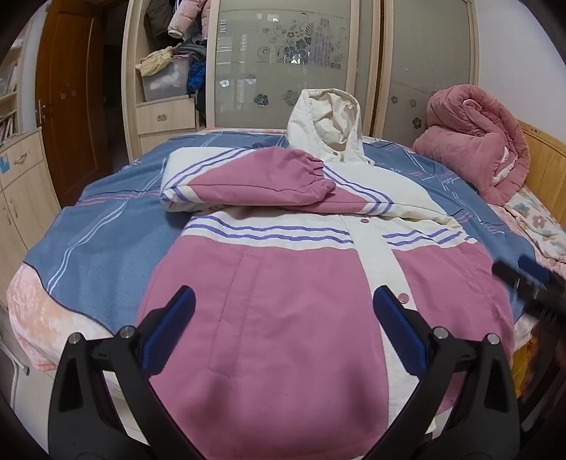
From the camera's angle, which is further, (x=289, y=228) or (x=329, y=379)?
(x=289, y=228)

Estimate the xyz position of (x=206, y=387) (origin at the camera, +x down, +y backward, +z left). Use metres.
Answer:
(0.140, -0.141, 0.066)

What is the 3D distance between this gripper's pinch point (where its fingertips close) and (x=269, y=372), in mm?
98

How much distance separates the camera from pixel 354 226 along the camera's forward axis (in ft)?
1.120

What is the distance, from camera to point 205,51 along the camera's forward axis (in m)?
0.887

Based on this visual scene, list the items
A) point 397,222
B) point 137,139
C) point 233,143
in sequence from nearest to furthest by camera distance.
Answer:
point 397,222 < point 233,143 < point 137,139

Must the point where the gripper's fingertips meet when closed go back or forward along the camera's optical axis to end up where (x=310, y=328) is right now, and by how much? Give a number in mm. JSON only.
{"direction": "forward", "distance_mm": 59}

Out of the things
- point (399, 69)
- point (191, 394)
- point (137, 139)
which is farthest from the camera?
point (137, 139)

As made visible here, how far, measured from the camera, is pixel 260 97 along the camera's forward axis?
1.044 meters

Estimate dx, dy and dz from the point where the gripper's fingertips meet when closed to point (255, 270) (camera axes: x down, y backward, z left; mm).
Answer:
(14, -103, 30)

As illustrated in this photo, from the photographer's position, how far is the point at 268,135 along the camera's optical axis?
921 mm

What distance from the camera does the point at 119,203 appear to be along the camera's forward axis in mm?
362

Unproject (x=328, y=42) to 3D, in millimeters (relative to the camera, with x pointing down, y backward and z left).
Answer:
(-994, -856, -245)

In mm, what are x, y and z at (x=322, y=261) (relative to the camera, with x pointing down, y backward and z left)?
(43, -259, -48)

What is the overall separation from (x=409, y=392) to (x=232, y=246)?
0.267 m

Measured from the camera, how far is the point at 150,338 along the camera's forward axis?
6.4cm

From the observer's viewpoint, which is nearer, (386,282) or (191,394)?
(191,394)

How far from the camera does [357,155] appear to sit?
54.0cm

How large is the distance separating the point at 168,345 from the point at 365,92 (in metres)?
1.388

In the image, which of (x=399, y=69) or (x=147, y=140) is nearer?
(x=399, y=69)

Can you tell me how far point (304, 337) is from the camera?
0.183 metres

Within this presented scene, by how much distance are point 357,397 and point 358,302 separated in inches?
4.09

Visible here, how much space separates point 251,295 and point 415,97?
1.475 m

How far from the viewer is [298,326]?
0.625ft

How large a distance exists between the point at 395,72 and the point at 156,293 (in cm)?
146.8

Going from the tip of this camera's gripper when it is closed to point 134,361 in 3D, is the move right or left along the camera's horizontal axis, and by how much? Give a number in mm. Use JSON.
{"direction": "left", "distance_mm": 50}

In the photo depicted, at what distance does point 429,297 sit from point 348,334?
0.129 meters
